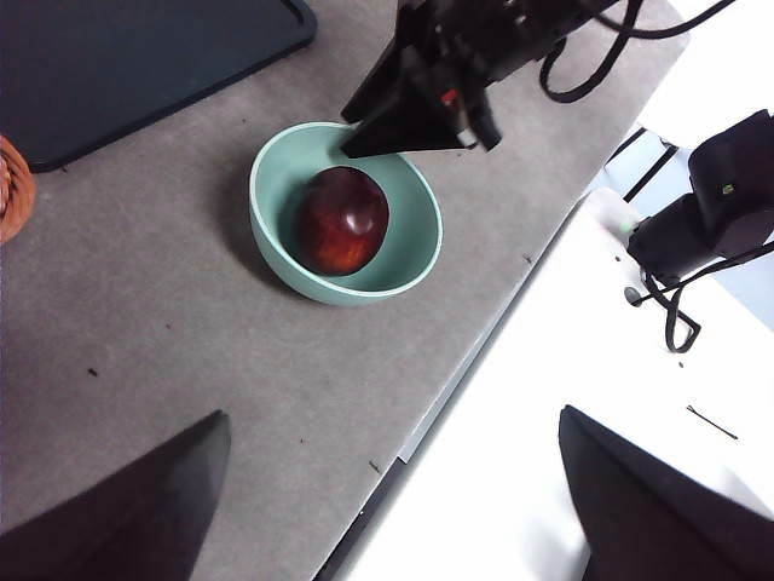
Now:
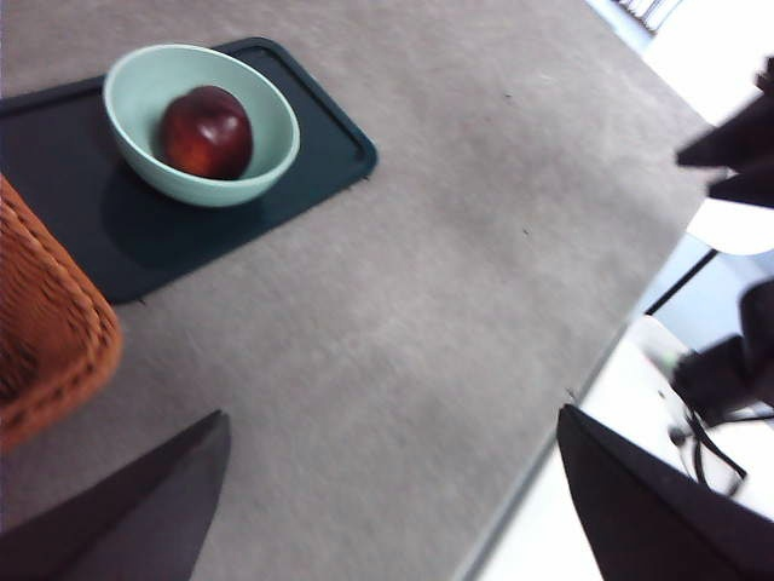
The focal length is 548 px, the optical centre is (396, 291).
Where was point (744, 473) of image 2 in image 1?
[698, 327]
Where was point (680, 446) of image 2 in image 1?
[637, 306]
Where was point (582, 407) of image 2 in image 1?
[540, 272]
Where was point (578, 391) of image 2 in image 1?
[536, 258]
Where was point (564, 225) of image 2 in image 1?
[519, 99]
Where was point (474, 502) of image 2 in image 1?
[435, 361]
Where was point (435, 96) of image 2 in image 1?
out of view
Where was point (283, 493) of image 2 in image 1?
[238, 355]
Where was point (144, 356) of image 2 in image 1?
[73, 224]
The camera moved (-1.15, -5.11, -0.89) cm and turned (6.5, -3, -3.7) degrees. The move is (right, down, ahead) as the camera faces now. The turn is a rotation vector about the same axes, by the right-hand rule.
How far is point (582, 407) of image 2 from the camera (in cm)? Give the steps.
Same point in image 1: (540, 272)
Lens distortion: small
With the camera's turn undone = (540, 272) rotated by (-6.5, 3, 3.7) degrees = (571, 345)
Shift in y = 345 - 407 = -62 px
Pixels from centre = 345 - 291 = 54 px
Depth = (focal length * move down - pixels from centre * move ahead) / shift = (548 * (-5.11) - 54 * (-0.89)) / (-62) = (-2800.28 - (-48.06)) / (-62) = -2752.22 / (-62) = 44.4 cm
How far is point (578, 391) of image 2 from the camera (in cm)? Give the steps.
Same point in image 1: (536, 258)
Lens distortion: small
With the camera's turn undone = (536, 258) rotated by (-6.5, 3, 3.7) degrees = (567, 330)
Shift in y = 330 - 391 = -61 px
Pixels from centre = 330 - 291 = 39 px
Depth = (focal length * move down - pixels from centre * move ahead) / shift = (548 * (-5.11) - 39 * (-0.89)) / (-61) = (-2800.28 - (-34.71)) / (-61) = -2765.57 / (-61) = 45.3 cm
